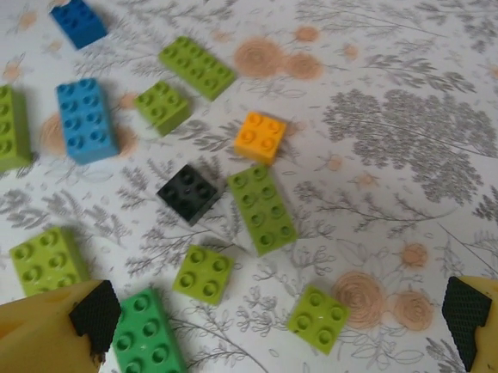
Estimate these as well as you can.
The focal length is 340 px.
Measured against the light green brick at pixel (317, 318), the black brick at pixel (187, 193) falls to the left in the image.
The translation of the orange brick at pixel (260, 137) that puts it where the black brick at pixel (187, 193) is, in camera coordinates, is 5 cm to the left, 4 cm down and 2 cm back.
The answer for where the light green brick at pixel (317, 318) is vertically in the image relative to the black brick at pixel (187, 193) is down.
